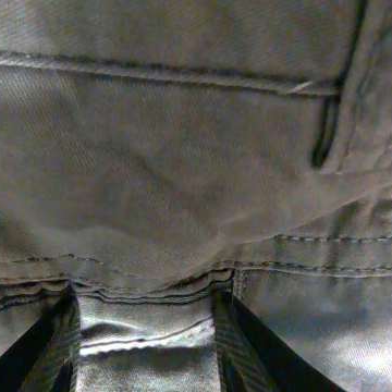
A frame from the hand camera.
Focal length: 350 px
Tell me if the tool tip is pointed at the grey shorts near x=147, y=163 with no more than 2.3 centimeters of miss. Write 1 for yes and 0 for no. 0
